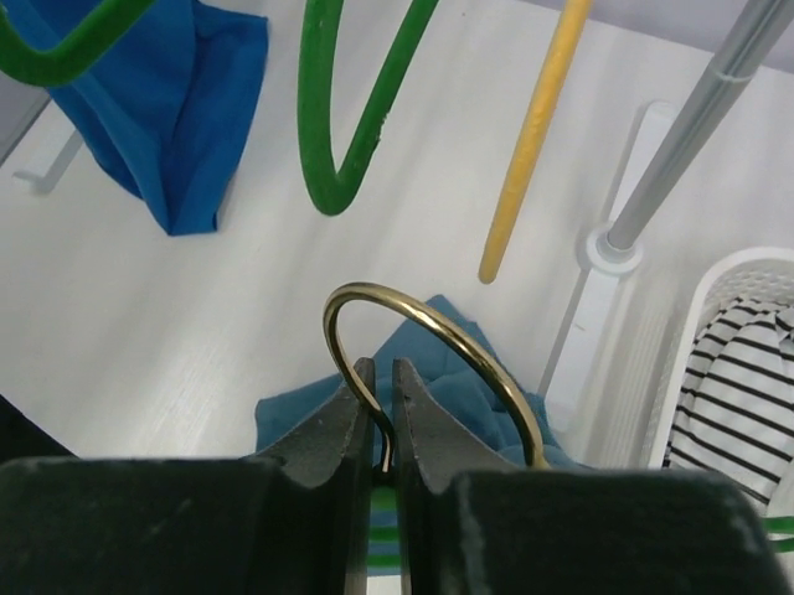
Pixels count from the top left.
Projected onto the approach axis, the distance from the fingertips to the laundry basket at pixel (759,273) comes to 8.1 inches.
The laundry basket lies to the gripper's right.
